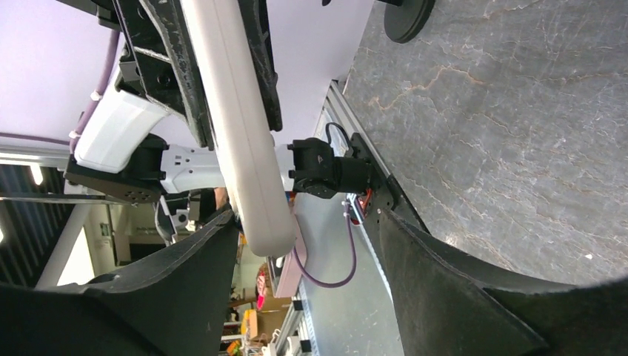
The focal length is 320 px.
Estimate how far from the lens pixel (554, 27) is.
Its depth is about 28.3 centimeters.
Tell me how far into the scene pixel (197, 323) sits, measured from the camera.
I'd say 9.4 centimeters.
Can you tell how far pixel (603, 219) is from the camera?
24.0 centimeters or so.
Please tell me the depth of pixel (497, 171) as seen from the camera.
Maybe 32.8 centimeters.
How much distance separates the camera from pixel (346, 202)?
Pixel (346, 202) sits about 64.1 centimeters away.
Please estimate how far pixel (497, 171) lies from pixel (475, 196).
roughly 3.8 centimeters
